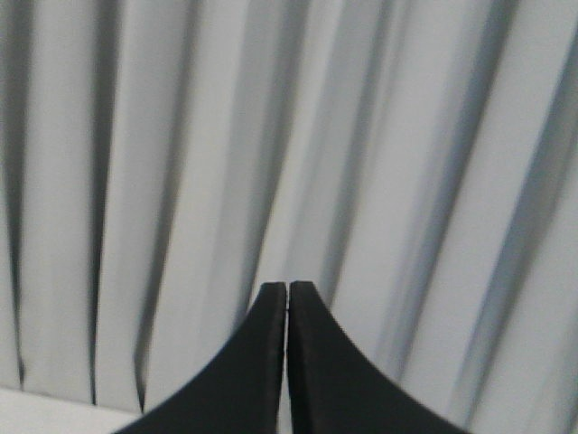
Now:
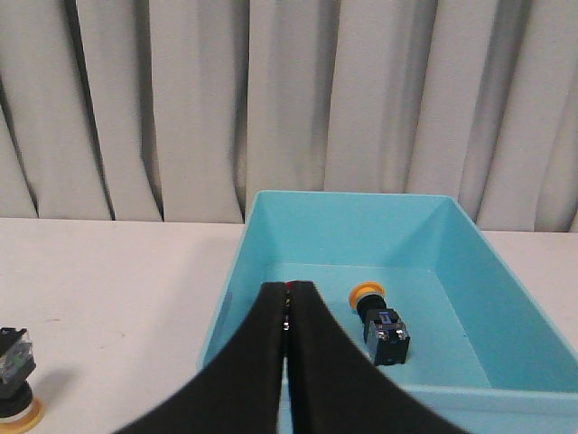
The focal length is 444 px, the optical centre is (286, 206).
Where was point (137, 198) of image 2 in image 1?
[121, 389]
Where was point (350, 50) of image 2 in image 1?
[345, 301]
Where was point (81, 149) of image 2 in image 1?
[78, 339]
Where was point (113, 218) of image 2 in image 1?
[93, 402]
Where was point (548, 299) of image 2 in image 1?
out of view
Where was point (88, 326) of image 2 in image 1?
out of view
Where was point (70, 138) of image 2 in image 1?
[70, 330]
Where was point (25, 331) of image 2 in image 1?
out of view
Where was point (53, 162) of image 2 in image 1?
[48, 347]
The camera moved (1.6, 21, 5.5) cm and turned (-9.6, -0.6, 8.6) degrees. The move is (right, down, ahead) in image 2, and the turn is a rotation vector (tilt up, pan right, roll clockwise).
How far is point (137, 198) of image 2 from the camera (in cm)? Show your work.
Match in image 1: (121, 389)
Lens distortion: small
With the camera's turn undone = (121, 389) rotated by (9.6, 0.6, -8.6) degrees = (157, 327)
Parallax in y = 327 − 198 = 129 px
Pixels from centre = 327 − 206 = 121 px
Depth = (focal length × move down − pixels from centre × move ahead) / parallax = (444 × 21 − 121 × 5.5) / 129 = (9324 − 665.5) / 129 = 8658.5 / 129 = 67.1 cm
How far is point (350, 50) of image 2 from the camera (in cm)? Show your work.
Match in image 1: (345, 301)
Lens distortion: small
With the camera's turn undone = (345, 301) rotated by (9.6, 0.6, -8.6) degrees = (356, 216)
Parallax in y = 216 − 50 = 166 px
Pixels from centre = 216 − 206 = 10 px
Depth = (focal length × move down − pixels from centre × move ahead) / parallax = (444 × 21 − 10 × 5.5) / 166 = (9324 − 55) / 166 = 9269 / 166 = 55.8 cm
